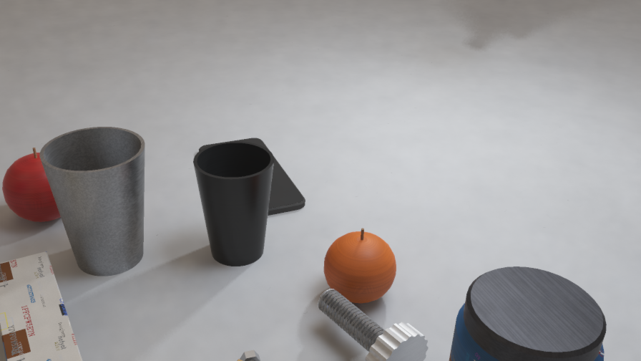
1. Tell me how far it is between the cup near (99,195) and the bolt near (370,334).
23.7 cm
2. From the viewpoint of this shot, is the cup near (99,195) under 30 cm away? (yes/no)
no
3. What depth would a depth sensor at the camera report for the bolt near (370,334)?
47.0 cm
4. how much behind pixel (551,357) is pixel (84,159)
26.2 cm
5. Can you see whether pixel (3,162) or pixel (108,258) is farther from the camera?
pixel (3,162)
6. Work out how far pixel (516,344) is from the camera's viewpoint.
31.8 cm
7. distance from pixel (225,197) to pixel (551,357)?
30.3 cm
